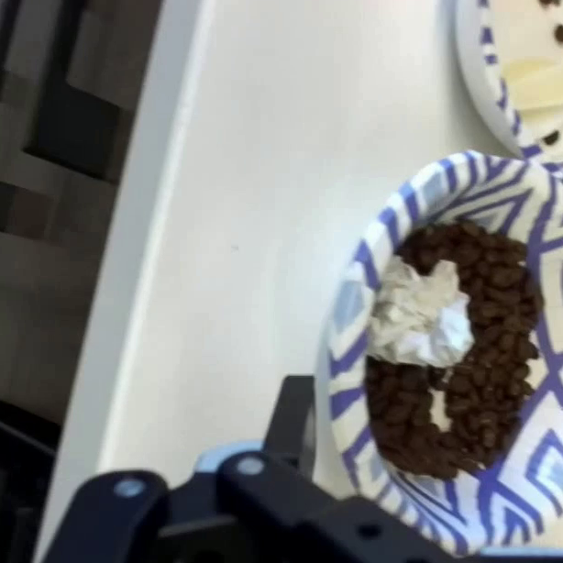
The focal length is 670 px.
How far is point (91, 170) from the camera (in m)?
0.287
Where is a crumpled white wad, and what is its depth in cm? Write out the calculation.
Position in the image: (422, 319)
Edge pixels: (417, 364), (426, 275)
Span in pixels = √((426 − 417)² + (364 − 275)²) = 89 px
Real span ≈ 3.4 cm
Depth = focal length × real span ÷ span in pixels = 670 × 3.4 ÷ 89 = 25.6 cm
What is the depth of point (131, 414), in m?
0.200
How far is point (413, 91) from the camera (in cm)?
26.4
